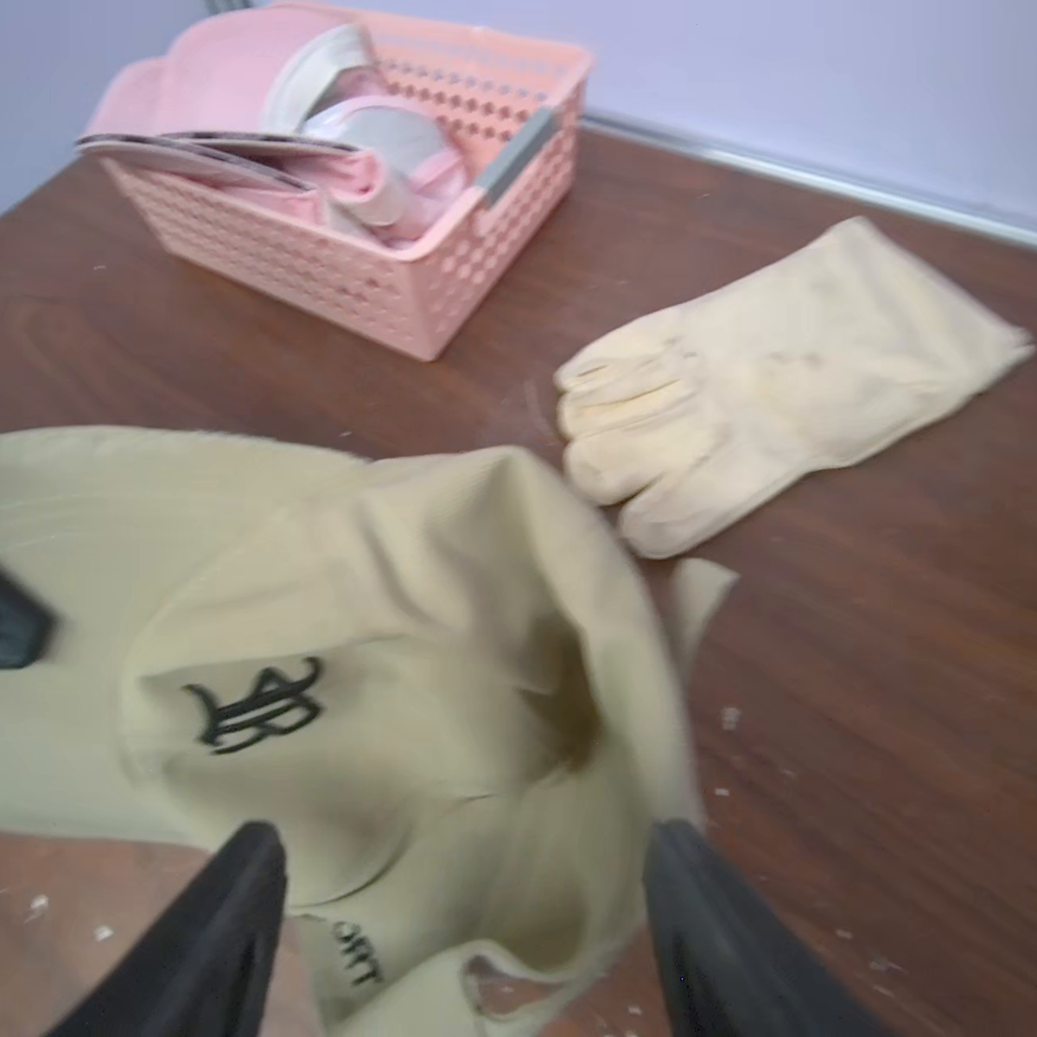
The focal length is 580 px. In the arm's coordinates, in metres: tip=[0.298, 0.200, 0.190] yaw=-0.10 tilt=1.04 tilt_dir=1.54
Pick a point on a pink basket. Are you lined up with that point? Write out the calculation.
Pink basket: pixel (391, 270)
Spot straight below the gripper: (491, 893)
Error right in the image ≈ -0.040 m
Error up in the image ≈ 0.276 m
Image right, in the arm's axes = (cos(yaw), sin(yaw)) = (cos(-0.10), sin(-0.10)) = (0.995, -0.100)
Image up, in the arm's axes = (-sin(yaw), cos(yaw)) = (0.100, 0.995)
Move = error right × image right + error up × image up = -0.040 × (0.995, -0.100) + 0.276 × (0.100, 0.995) = (-0.012, 0.279) m
Target = tip + move = (0.298, 0.200) + (-0.012, 0.279) = (0.286, 0.479) m
Distance to move = √((-0.012)² + 0.279²) = 0.279 m
Lined up (within 0.02 m)? 0.279 ≥ 0.02, so no
